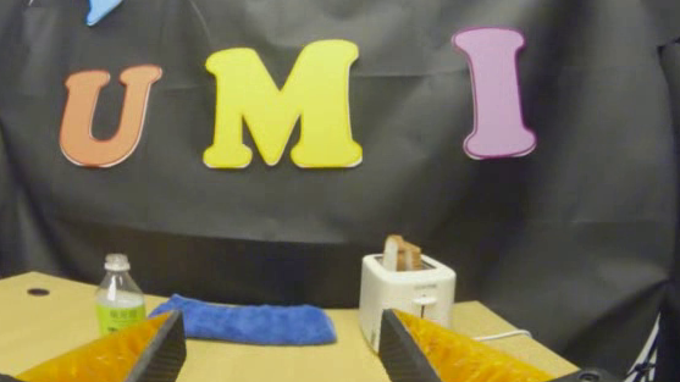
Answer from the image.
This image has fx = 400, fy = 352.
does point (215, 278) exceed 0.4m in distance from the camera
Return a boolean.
True

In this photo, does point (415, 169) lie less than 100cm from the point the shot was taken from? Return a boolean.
True

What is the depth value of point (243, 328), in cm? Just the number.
66.9

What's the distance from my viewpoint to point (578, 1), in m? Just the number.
0.701

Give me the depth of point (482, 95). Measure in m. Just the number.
0.740

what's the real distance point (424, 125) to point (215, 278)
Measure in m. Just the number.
0.594

